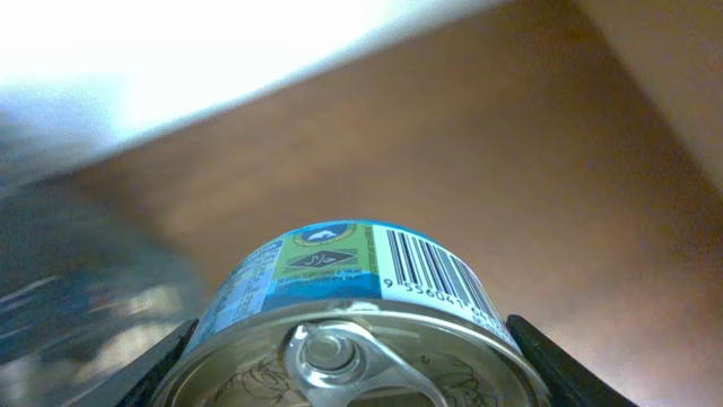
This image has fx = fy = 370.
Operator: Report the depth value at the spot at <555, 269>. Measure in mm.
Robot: It's 392 mm away.
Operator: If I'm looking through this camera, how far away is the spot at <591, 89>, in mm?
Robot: I'd say 432 mm.
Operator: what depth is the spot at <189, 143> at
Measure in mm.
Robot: About 439 mm from the camera.
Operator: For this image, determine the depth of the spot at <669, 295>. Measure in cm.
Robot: Maybe 37.9 cm.
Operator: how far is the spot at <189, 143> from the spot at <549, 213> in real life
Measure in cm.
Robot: I'd say 42.4 cm.
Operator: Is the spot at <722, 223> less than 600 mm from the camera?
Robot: yes
